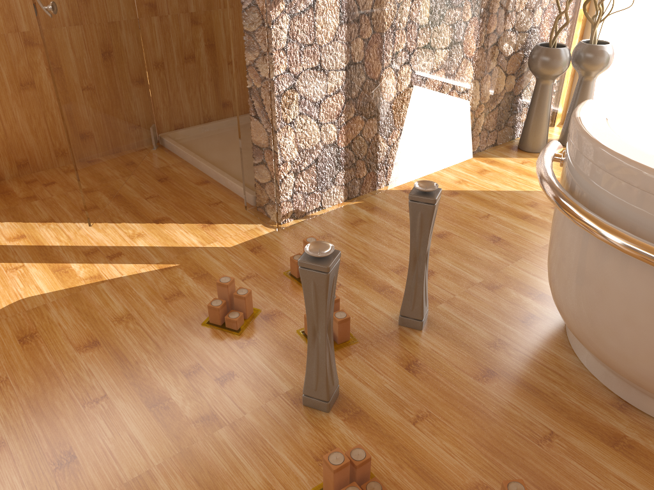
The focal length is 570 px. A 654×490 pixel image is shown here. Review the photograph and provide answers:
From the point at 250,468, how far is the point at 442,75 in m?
1.92

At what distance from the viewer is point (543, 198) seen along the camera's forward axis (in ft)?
8.41

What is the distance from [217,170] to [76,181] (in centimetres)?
69

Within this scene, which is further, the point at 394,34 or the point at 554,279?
the point at 394,34

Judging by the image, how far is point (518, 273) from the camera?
6.71ft

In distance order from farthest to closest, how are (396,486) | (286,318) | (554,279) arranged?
(286,318)
(554,279)
(396,486)

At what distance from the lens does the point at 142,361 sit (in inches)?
65.2

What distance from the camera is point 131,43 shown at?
2720mm

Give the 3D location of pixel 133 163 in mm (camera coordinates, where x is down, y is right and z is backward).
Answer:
(-401, -945, -2769)

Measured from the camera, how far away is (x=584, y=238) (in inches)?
52.6

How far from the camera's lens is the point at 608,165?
3.99 feet

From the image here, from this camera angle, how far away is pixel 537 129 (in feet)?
9.76

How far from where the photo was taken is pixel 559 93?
327 cm

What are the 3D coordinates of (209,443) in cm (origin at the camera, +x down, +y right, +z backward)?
(49, -29, -140)

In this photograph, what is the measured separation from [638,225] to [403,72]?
1444 mm

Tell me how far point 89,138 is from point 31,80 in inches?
26.0

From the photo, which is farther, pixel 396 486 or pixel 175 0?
pixel 175 0

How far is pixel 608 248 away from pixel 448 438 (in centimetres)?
59

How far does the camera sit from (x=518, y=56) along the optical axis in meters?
2.87

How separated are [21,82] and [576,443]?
2.68m

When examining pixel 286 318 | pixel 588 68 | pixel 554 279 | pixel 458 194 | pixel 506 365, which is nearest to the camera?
pixel 554 279

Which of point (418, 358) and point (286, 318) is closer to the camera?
point (418, 358)

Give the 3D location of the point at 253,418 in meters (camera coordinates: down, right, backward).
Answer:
(0.45, -0.19, -1.47)
